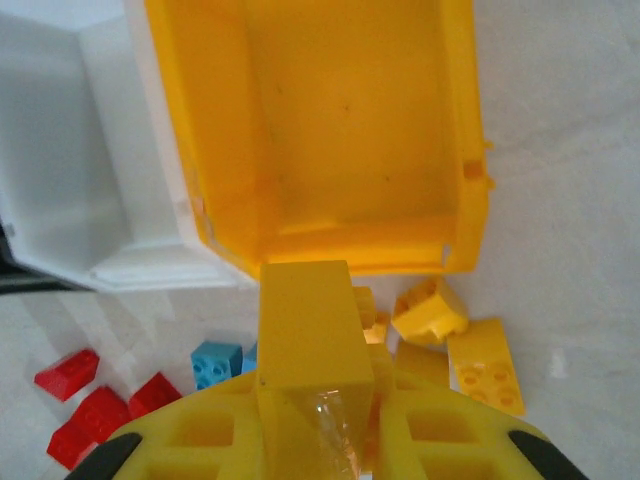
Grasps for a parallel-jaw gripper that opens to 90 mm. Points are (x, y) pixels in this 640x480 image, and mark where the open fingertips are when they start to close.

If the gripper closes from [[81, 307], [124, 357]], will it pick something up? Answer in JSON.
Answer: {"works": false, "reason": "misses"}

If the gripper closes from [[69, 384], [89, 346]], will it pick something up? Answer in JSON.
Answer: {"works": true}

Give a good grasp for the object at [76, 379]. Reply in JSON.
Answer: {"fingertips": [[61, 343], [98, 392]]}

